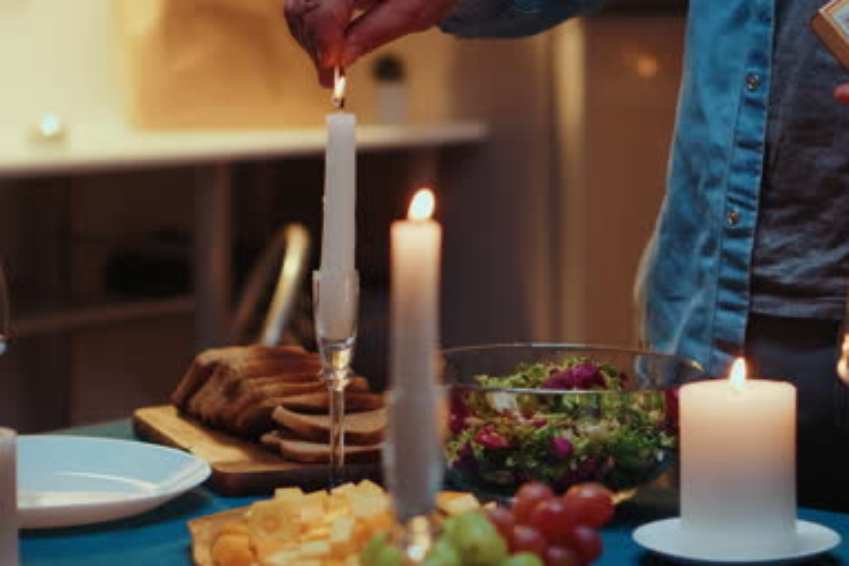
From where this photo was taken, how far away is the bread loaf in m? Digits only. 2.40
Work out how far the glass salad bowl is from the camera's viewpoint. Answer in m. Digits only. 2.10
Would you say point (699, 289) or the white plate seen at (688, 553) is farther from the camera? point (699, 289)
